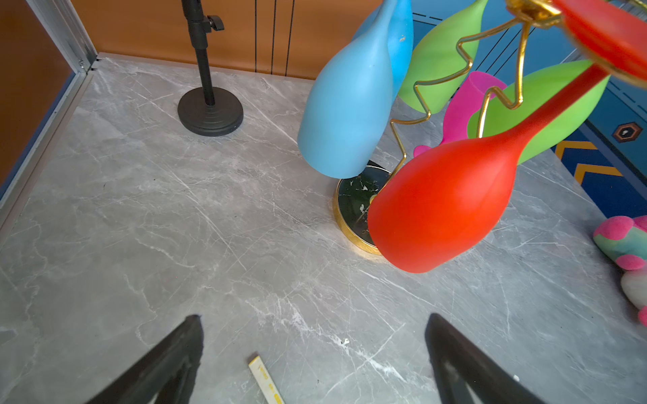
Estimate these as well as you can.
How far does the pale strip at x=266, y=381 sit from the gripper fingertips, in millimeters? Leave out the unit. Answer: 212
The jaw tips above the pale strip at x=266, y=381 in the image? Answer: yes
